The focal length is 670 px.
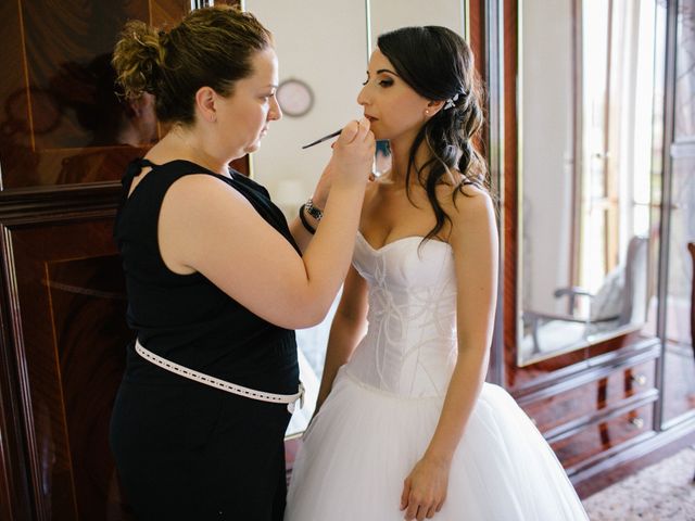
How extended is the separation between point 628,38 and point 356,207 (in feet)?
5.89

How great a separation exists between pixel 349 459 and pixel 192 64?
80 cm

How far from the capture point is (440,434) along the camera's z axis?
1.25 meters

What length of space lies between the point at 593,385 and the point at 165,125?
1.98 m

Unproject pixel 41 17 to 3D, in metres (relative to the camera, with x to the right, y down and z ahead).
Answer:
(-0.61, -0.49, 1.34)

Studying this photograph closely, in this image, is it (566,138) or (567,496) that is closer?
(567,496)

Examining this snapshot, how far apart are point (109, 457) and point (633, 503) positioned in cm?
186

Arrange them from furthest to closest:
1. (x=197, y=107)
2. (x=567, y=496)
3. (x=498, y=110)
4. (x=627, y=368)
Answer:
(x=627, y=368)
(x=498, y=110)
(x=567, y=496)
(x=197, y=107)

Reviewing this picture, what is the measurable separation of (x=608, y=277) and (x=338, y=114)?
1.33 m

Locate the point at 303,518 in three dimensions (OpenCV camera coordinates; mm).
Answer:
(-88, 515, 1332)

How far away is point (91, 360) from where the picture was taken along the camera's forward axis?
1496 millimetres

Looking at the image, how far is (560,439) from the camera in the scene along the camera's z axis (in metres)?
2.42

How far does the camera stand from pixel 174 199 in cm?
103

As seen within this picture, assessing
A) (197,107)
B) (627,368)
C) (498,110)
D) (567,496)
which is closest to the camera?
(197,107)

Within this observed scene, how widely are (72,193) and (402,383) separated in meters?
0.79

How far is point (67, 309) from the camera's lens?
4.75 feet

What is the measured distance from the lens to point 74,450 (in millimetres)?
1503

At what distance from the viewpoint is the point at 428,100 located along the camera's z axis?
1.32m

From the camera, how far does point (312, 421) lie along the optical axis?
1.50 m

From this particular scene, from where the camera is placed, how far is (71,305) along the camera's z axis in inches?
57.0

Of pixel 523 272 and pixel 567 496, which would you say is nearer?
pixel 567 496

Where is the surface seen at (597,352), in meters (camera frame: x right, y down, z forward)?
(0.95, 0.35, 2.52)
